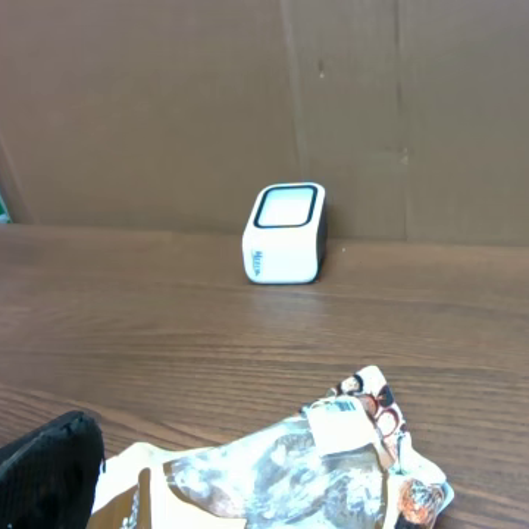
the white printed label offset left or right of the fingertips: 0.005 metres right
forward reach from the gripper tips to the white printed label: 0.166 metres
